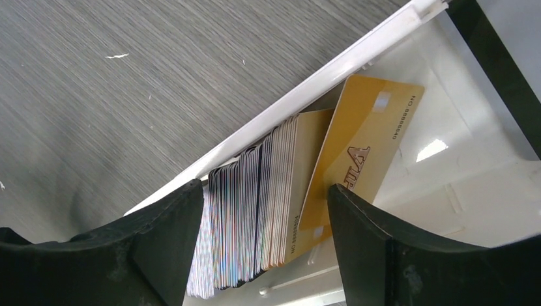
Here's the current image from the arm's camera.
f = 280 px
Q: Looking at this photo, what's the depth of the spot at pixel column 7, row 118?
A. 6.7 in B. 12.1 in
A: B. 12.1 in
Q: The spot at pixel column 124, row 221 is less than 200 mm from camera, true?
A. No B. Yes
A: B. Yes
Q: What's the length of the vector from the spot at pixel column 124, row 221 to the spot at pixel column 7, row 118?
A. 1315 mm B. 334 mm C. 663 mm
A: B. 334 mm
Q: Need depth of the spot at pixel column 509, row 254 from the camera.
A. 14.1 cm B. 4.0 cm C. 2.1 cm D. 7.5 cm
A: B. 4.0 cm
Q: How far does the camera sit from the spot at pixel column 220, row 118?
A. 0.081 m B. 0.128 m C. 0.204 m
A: C. 0.204 m
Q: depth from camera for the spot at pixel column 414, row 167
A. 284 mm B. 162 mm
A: B. 162 mm
